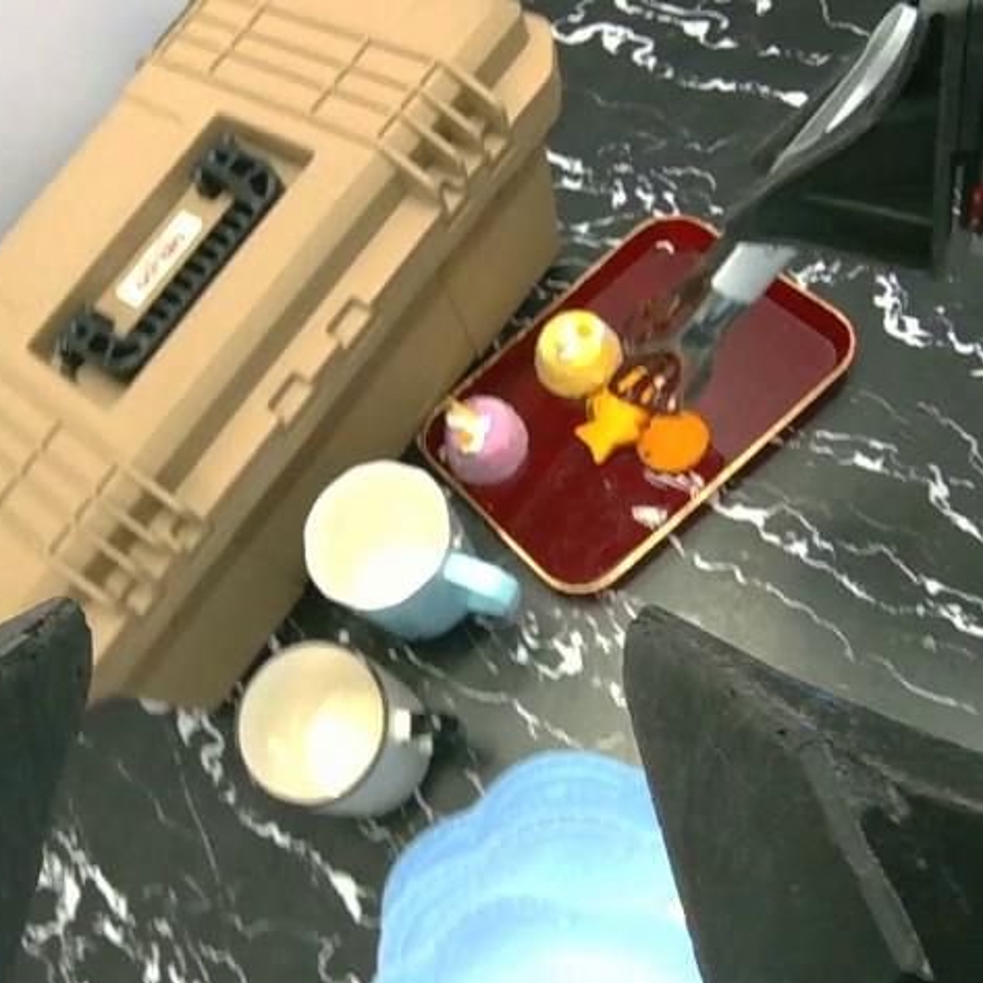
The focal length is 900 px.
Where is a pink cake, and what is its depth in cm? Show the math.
Location: (485, 447)
Opposite edges: (484, 395), (484, 485)
Size in the image = 485 - 395 = 90 px
Actual size: about 5.8 cm
Distance = focal length * actual size / size in the image = 900 * 5.8 / 90 = 58.0 cm
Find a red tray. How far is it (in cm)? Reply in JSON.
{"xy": [582, 518], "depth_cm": 56.2}
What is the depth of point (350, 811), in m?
0.494
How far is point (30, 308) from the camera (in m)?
0.489
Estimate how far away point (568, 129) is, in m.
0.681
